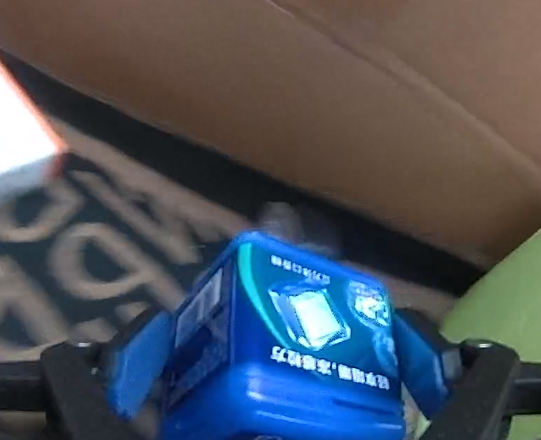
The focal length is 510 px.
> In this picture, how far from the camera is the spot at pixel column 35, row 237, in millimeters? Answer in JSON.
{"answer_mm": 165}
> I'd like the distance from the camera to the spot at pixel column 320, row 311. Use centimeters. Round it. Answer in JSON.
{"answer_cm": 13}
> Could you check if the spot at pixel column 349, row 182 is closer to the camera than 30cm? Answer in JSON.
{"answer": true}
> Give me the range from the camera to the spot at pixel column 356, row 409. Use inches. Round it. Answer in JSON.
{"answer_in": 4}
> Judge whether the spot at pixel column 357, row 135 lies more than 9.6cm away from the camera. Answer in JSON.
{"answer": true}
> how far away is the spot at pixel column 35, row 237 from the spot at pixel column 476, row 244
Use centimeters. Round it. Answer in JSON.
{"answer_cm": 21}
